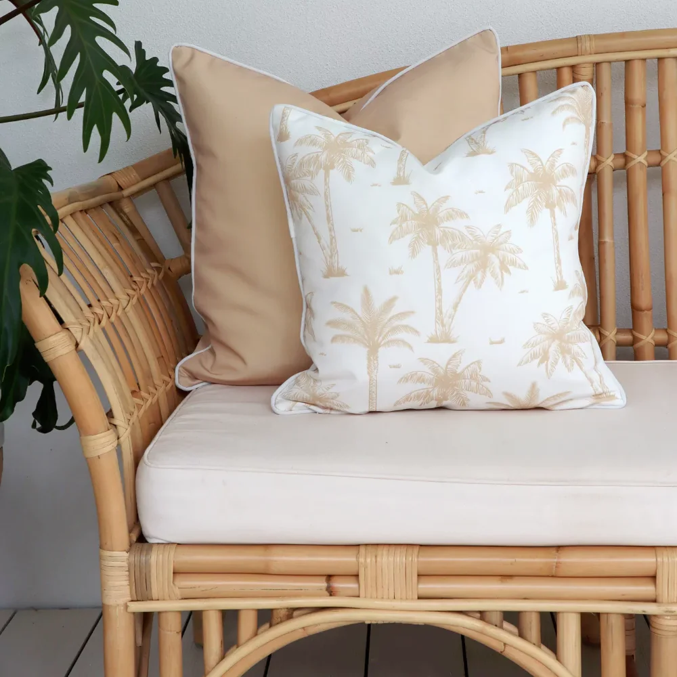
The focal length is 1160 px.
[request] What's the depth of the spot at x=509, y=24 in this frame? Tell me briefly.
[reply] Depth: 221 cm.
[request] What's the depth to the rattan binding wrap at x=388, y=571? Tell me briefly.
[reply] 160 cm.
[request] Which is closer to where the photo was taken from, the green leaf at x=159, y=99 or the palm tree print cushion at x=441, y=265? Answer in a sentence.
[reply] That would be the palm tree print cushion.
[request] how far away is the green leaf at x=159, y=99 from the beige throw pillow at x=256, y=200
Tell me briefly.
[reply] Around 28 cm.
[request] Which of the spot at x=147, y=510 and the beige throw pillow at x=256, y=200 is at the greater distance from the camera? Answer in a sentence.
[reply] My answer is the beige throw pillow at x=256, y=200.
[request] The palm tree print cushion at x=441, y=265 to the rattan binding wrap at x=388, y=571, how far? Tell me briefly.
[reply] ~45 cm
[request] i need the depth for the spot at x=25, y=221
Tell me briefly.
[reply] Looks like 155 cm.
